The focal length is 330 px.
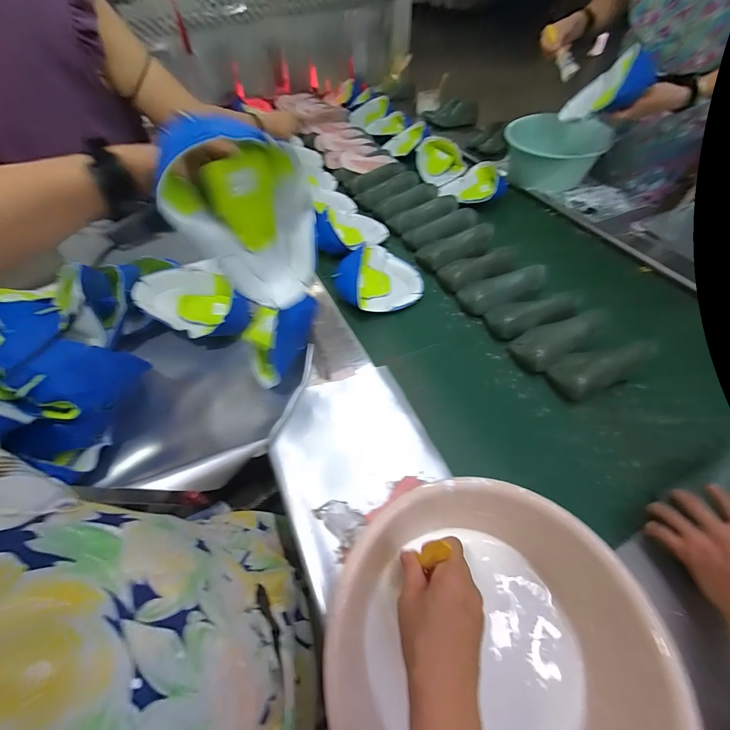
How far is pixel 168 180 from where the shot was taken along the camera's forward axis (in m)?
0.369

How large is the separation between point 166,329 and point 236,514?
426mm

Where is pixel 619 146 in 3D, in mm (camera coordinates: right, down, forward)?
(829, -712, 1078)

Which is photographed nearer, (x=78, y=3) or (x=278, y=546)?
(x=278, y=546)

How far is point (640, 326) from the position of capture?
29.83 inches

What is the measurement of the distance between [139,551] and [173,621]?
49 millimetres

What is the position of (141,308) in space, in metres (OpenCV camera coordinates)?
(-0.422, -0.107, 0.626)

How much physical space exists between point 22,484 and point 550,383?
28.83 inches

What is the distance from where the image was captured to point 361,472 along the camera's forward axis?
1.729 ft

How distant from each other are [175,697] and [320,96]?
2.255 metres

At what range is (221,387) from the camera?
2.022 feet

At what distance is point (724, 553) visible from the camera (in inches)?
14.87

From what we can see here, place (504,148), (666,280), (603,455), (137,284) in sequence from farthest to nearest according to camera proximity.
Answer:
1. (504,148)
2. (666,280)
3. (137,284)
4. (603,455)

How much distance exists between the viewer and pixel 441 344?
2.384 ft

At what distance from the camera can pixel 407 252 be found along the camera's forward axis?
37.70 inches

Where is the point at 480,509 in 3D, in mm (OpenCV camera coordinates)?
(145, 182, 418)

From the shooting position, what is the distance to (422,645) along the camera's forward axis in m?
0.263

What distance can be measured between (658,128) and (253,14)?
5.318 feet

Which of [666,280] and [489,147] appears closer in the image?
[666,280]

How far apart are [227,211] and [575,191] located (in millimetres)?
1178

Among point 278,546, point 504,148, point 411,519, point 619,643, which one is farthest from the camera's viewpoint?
point 504,148

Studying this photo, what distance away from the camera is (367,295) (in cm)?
79.8

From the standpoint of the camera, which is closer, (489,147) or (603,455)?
(603,455)
